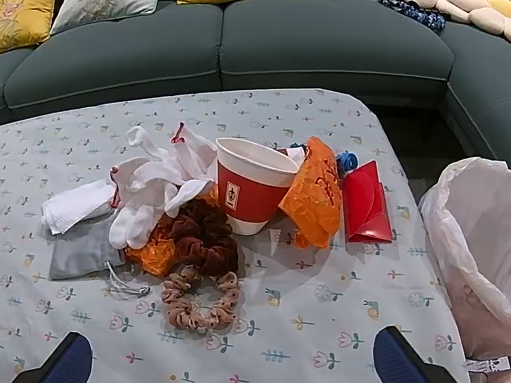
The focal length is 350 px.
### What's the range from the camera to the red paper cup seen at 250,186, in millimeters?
327

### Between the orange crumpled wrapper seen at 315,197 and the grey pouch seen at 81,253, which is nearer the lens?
orange crumpled wrapper

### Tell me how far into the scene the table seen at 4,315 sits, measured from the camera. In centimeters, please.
32.9

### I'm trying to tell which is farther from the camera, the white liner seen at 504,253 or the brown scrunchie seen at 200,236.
white liner

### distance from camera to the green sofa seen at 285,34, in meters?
0.828

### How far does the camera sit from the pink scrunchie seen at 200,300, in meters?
0.331

